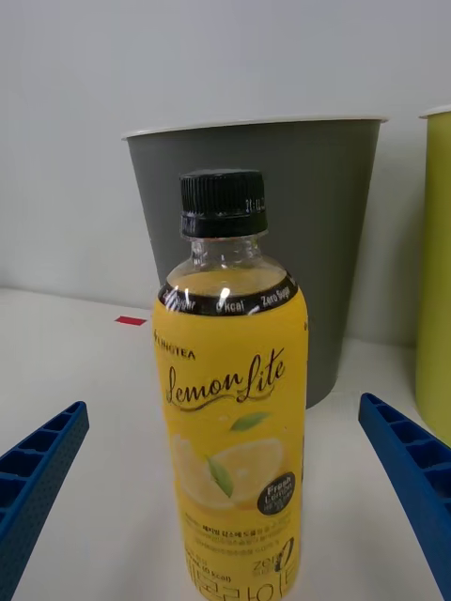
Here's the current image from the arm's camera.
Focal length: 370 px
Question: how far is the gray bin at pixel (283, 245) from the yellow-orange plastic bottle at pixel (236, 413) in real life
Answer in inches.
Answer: Approximately 5.8in.

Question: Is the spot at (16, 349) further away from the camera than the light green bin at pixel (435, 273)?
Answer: Yes.

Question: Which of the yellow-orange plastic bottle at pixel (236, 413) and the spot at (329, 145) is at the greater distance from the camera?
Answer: The spot at (329, 145).

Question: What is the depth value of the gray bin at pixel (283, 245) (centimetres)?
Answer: Approximately 25.0cm.

